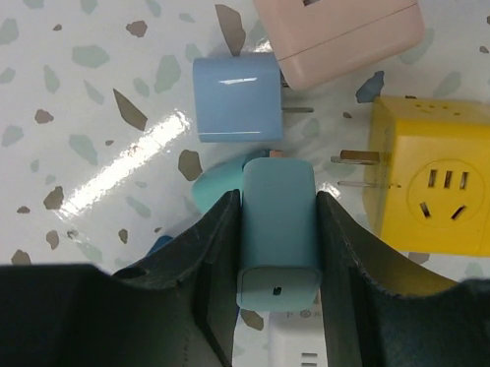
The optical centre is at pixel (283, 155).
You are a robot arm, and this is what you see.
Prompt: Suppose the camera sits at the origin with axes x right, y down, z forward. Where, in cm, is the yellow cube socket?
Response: [6.7, 1.2, 15.6]

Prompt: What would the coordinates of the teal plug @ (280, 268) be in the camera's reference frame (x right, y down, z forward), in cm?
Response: [-0.1, 3.5, 11.9]

